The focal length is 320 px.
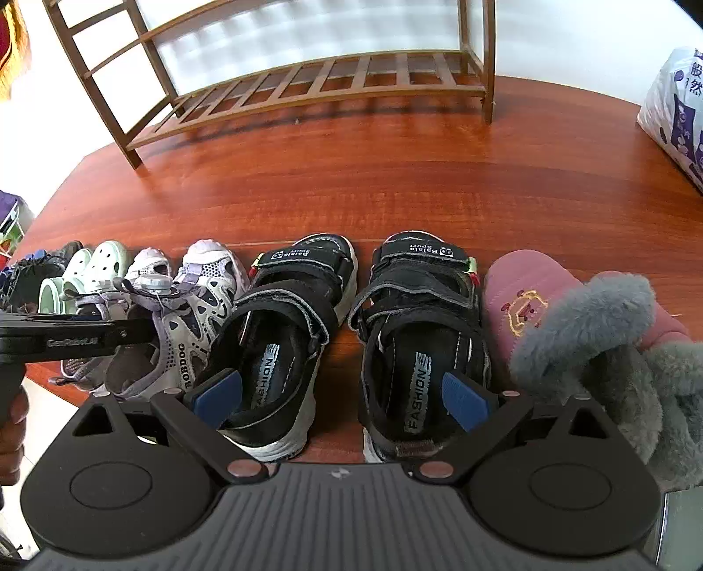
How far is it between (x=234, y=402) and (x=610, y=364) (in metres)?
0.192

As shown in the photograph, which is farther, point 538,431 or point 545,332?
point 545,332

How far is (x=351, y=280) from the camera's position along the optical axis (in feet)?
0.873

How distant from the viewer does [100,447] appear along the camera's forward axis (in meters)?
0.051

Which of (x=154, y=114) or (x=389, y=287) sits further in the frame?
(x=154, y=114)

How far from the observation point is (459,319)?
0.536ft

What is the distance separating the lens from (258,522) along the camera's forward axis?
0.136ft

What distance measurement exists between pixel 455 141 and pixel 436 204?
0.137 metres

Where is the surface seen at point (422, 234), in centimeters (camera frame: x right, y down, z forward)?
(7.0, -5.2, 28.0)

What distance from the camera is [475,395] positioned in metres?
0.095

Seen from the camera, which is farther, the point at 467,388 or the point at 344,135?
the point at 344,135

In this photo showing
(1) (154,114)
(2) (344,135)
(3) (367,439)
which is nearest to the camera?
(3) (367,439)

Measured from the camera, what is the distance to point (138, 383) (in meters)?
0.191

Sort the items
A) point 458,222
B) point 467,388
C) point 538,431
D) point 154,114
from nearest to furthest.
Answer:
point 538,431, point 467,388, point 458,222, point 154,114

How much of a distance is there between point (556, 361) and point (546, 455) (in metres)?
0.106

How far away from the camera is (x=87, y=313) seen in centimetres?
23.6

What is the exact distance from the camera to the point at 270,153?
17.70 inches

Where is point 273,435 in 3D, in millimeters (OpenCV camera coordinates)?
(-42, 86, 182)

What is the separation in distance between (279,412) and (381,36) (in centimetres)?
67.2

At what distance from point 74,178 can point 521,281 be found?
1.098 metres

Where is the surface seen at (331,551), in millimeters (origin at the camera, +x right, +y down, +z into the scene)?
(-2, 38, 37)

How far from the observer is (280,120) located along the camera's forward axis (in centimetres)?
51.1

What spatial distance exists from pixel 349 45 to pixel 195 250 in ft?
1.762
